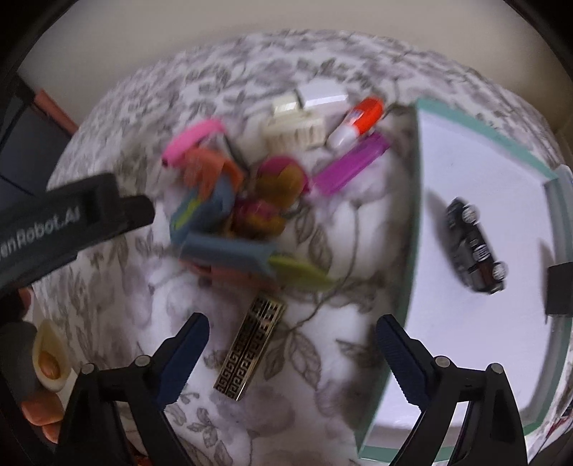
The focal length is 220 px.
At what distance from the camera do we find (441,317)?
12.6 centimetres

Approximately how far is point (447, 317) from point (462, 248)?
50 mm

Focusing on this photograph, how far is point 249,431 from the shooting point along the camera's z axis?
0.128 m

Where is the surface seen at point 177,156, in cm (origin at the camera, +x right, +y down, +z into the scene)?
(-9.7, -8.2, 15.9)

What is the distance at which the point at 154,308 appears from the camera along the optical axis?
167 millimetres

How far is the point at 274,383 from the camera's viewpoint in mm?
137

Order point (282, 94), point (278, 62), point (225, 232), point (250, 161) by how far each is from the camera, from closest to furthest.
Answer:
point (225, 232)
point (250, 161)
point (282, 94)
point (278, 62)

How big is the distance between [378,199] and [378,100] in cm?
10.3

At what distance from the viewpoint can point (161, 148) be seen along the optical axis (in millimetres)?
219

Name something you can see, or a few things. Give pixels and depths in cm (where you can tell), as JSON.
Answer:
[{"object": "black toy car", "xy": [475, 247], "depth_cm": 10.6}, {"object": "black block", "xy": [560, 290]}]

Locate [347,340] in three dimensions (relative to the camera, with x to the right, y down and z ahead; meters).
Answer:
(0.039, 0.059, 0.137)

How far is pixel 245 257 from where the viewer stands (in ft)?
0.402

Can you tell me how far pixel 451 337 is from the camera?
0.120 m

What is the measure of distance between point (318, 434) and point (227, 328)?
10.7cm

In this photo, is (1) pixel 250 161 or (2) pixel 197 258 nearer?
(2) pixel 197 258

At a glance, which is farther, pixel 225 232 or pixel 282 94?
pixel 282 94

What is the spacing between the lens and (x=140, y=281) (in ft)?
0.579

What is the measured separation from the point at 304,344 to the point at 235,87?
0.305 m
